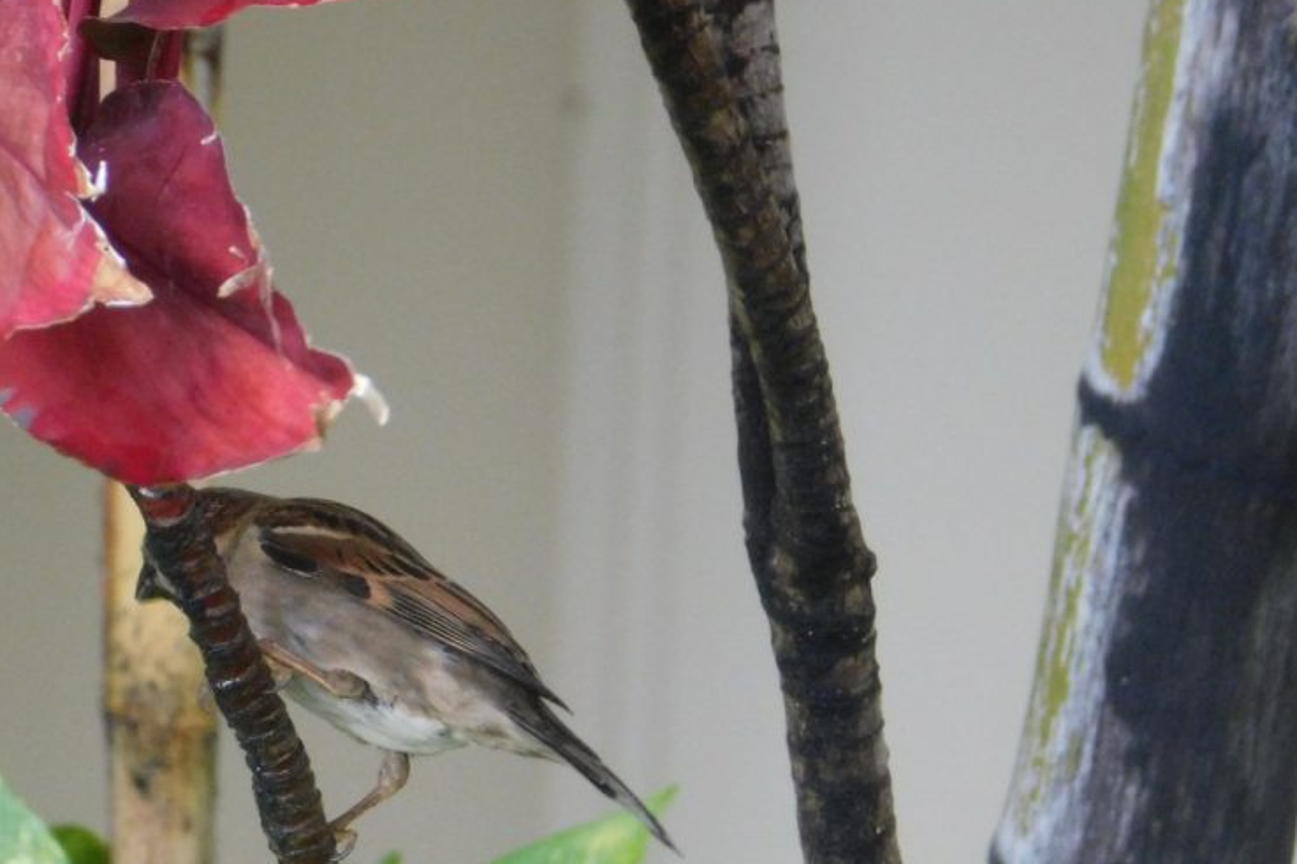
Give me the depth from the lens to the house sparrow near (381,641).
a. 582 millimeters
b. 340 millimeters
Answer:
a. 582 millimeters
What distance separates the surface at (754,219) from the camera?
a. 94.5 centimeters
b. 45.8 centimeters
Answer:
b. 45.8 centimeters
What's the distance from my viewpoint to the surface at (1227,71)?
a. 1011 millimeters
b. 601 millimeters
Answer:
b. 601 millimeters
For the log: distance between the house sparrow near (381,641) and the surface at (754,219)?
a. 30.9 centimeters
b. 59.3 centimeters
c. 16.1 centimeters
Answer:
c. 16.1 centimeters
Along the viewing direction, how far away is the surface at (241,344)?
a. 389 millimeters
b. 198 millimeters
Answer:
a. 389 millimeters
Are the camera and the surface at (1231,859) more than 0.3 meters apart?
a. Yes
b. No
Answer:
a. Yes
